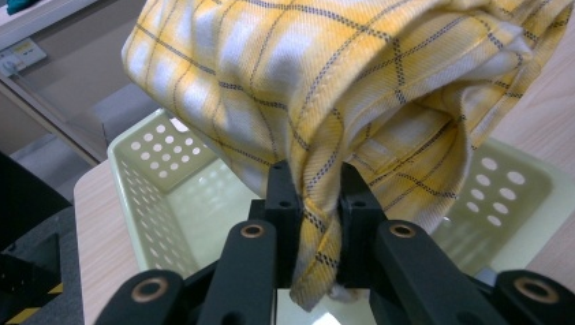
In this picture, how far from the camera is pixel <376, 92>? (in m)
0.079m

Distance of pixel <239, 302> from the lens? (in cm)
5.0cm

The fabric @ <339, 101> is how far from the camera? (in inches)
3.0in

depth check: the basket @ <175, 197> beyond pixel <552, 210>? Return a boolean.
true

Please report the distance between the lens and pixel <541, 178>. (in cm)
14.9cm

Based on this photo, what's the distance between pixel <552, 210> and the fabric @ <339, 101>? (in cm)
12.9cm

